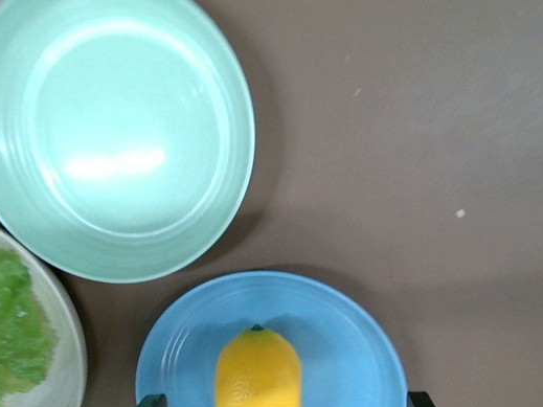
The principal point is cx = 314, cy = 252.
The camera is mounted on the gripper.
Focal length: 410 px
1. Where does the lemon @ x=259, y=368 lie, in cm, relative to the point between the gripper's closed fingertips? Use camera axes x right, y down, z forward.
[-2.3, 1.3, 9.1]
